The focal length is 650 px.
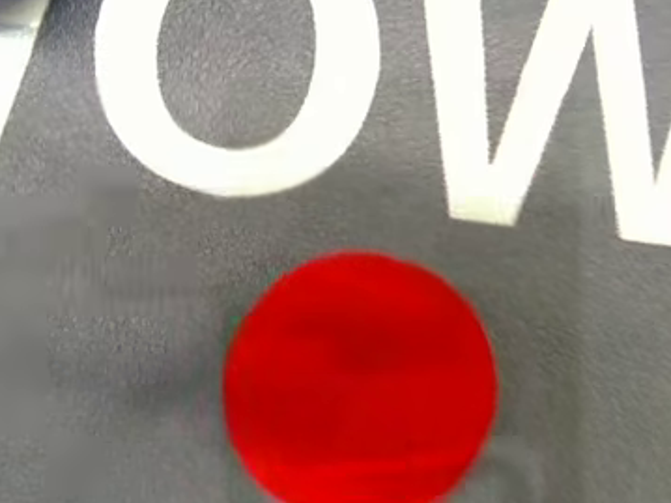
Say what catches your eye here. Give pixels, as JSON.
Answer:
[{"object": "red ball", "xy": [357, 388]}]

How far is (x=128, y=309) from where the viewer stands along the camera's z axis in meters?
0.105

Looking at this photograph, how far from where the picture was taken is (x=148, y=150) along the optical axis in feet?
0.351

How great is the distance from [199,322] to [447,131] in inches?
1.97

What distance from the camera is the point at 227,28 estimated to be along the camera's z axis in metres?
0.108

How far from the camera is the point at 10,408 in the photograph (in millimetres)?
105

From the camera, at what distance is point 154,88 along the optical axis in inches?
4.25

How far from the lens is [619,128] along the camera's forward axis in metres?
0.104

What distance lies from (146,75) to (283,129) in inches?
0.90

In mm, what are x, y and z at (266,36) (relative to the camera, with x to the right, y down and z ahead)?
(-11, -34, 108)

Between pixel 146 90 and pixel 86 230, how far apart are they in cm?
2.4

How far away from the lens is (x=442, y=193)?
0.342ft

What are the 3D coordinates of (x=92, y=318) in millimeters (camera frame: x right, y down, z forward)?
(-38, 11, 106)

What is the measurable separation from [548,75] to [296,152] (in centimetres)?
4.3

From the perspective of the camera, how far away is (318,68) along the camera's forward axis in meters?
0.107
